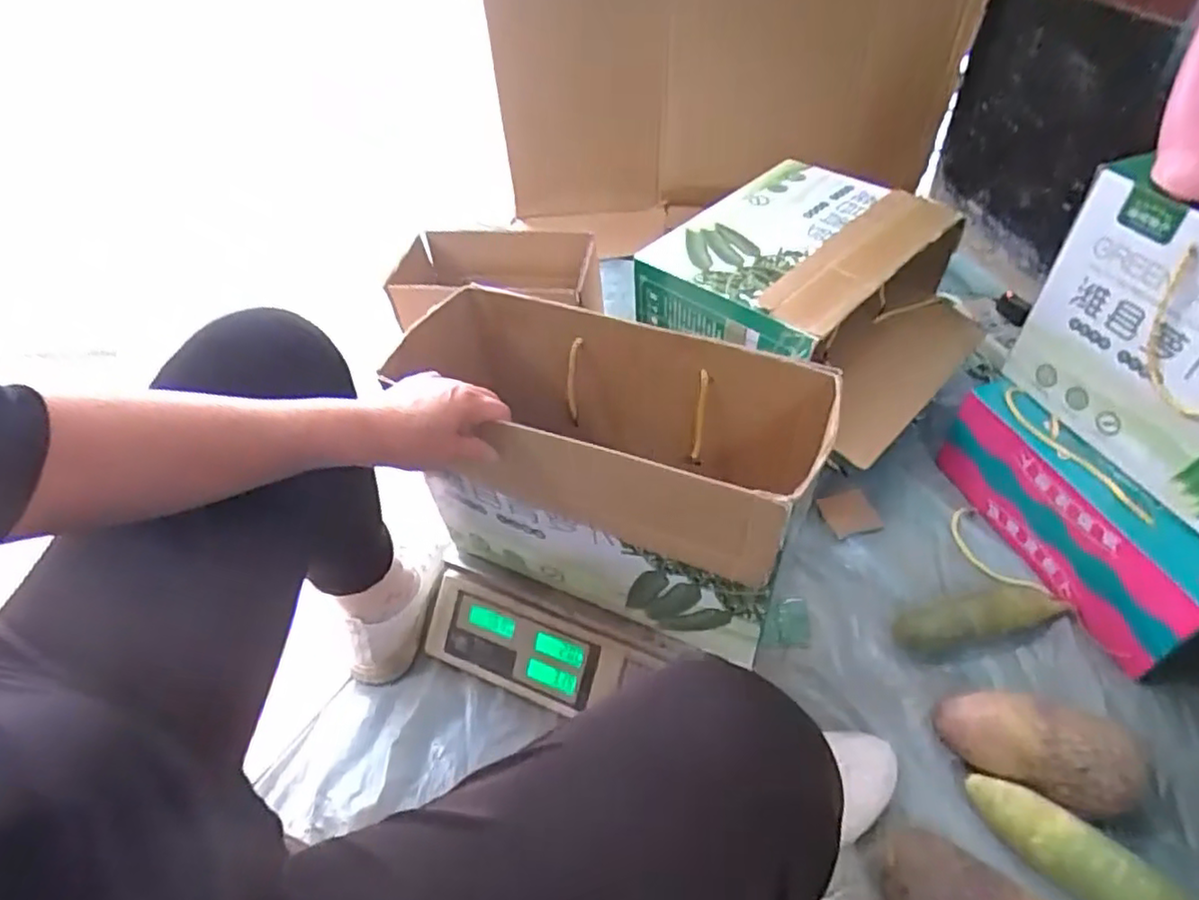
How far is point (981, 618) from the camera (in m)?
0.71
